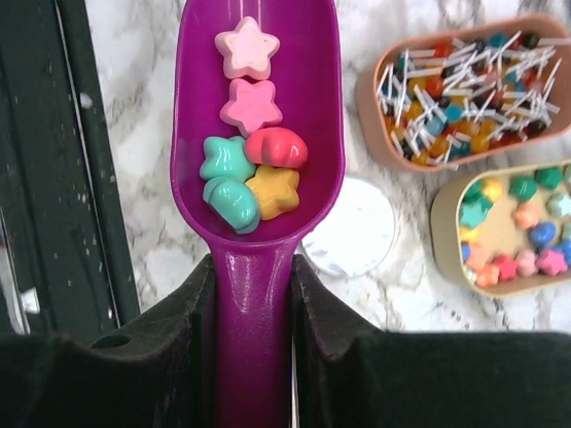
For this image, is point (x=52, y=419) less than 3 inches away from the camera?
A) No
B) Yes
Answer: B
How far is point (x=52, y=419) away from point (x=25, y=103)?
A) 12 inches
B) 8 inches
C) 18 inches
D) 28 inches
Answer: A
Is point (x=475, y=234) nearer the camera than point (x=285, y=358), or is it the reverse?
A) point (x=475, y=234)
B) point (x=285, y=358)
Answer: B
